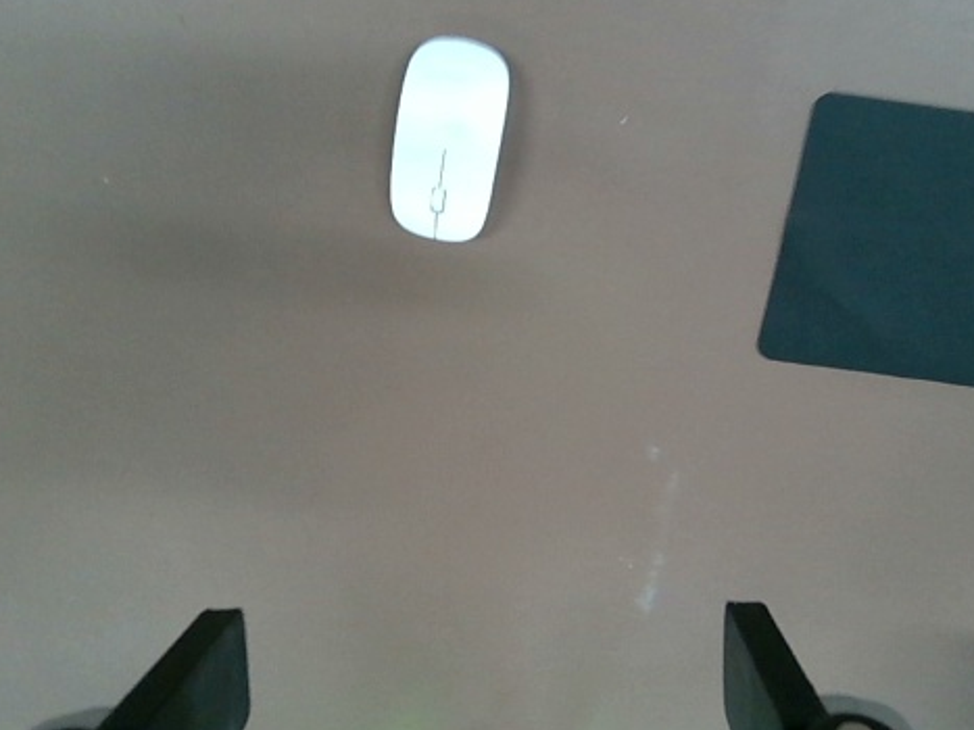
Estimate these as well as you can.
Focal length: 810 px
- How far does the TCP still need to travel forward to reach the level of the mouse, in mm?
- 290mm
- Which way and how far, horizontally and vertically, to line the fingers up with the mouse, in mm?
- left: 35mm, up: 166mm
